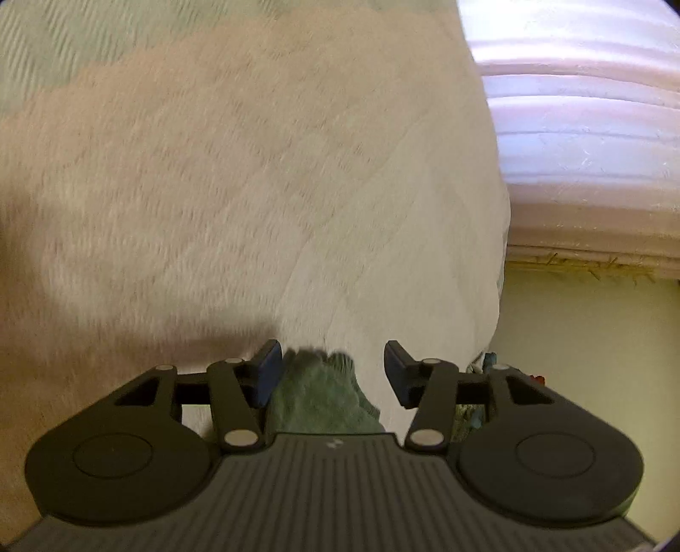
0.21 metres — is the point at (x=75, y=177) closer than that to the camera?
Yep.
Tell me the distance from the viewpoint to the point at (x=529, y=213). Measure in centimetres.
174.1 centimetres.
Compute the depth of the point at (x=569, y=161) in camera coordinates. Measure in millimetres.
1323 millimetres.
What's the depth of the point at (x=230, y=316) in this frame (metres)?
0.157 metres.
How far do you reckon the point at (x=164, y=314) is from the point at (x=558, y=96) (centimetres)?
170.0 centimetres.
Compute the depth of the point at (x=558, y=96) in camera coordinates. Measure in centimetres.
106.4 centimetres.
